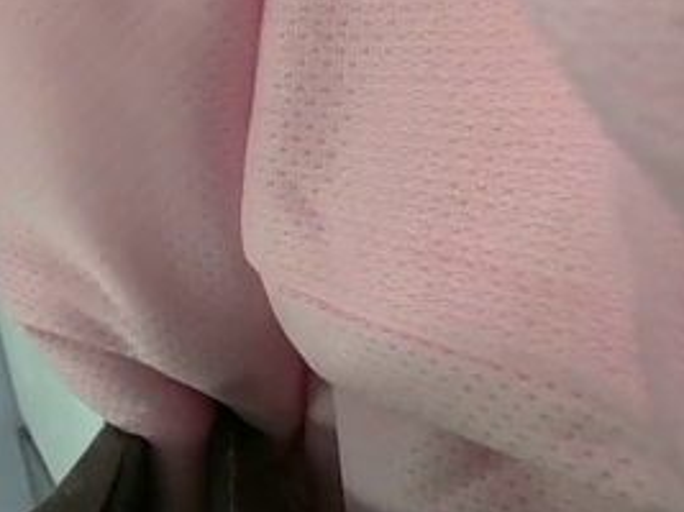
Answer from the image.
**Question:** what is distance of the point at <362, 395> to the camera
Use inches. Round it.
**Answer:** 4 inches.

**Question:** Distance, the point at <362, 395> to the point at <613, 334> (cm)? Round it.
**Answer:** 3 centimeters.

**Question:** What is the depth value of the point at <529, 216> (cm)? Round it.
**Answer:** 9 centimeters.

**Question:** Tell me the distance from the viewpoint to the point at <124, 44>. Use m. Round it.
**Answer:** 0.11 meters.

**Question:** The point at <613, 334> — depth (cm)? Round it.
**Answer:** 8 centimeters.

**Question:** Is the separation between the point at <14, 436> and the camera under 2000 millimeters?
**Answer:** Yep.

